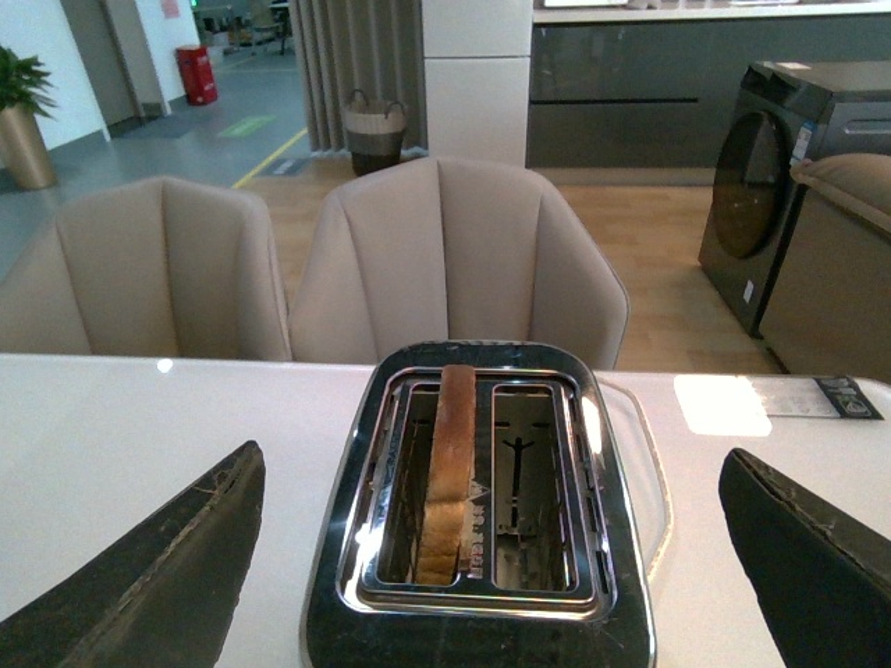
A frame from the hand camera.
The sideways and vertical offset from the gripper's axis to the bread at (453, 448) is 0.5 centimeters to the left and 10.5 centimeters down.
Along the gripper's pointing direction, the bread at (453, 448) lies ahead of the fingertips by 12.5 centimeters.
